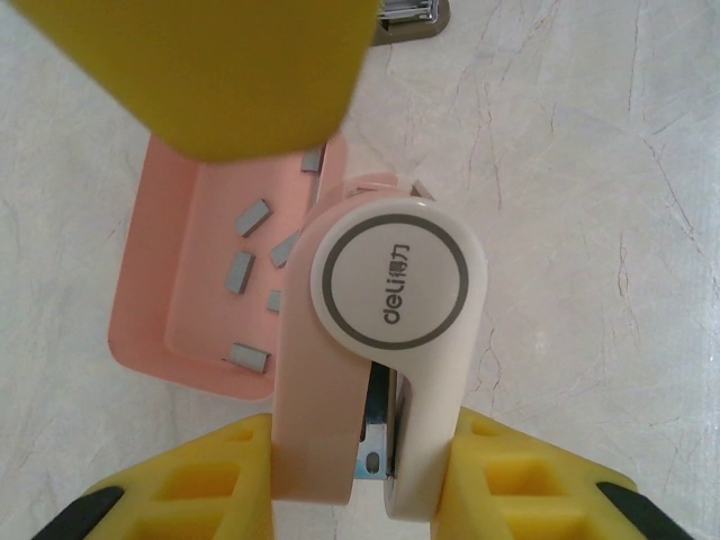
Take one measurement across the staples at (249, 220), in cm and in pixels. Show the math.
Actual size ≈ 2.8 cm
Edges: (238, 232), (267, 204)
Apparent size = √((267 - 238)² + (232 - 204)²) = 40 px
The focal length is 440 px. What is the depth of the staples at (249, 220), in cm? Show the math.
Distance = focal length · actual size / apparent size = 440 · 2.8 / 40 = 30.8 cm
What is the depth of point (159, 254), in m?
0.304
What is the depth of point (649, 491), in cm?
20.9
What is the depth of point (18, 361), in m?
0.362
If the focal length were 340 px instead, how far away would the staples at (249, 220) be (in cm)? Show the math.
Distance = focal length · actual size / apparent size = 340 · 2.8 / 40 = 23.8 cm
